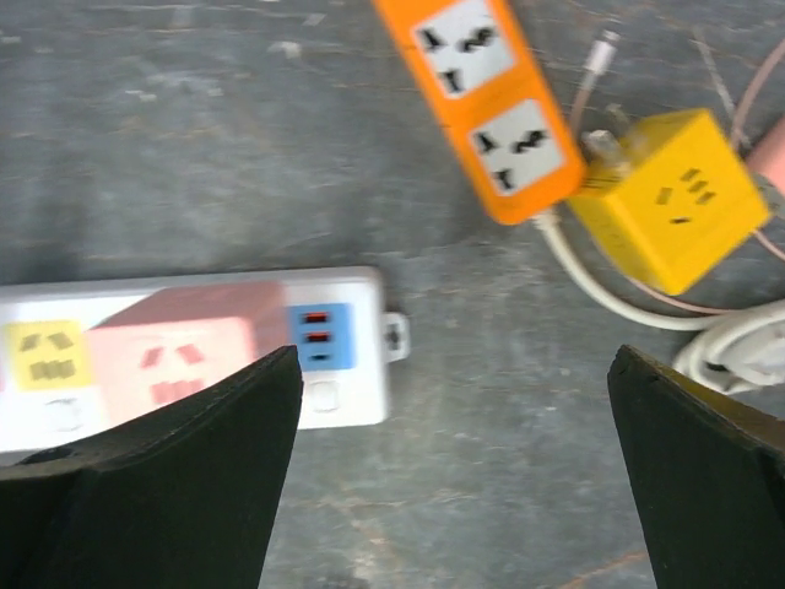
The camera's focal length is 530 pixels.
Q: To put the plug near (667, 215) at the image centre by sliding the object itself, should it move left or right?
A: left
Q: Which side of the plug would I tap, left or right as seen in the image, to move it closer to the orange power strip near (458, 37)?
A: right
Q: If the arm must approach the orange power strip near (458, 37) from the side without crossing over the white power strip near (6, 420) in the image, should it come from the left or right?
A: right
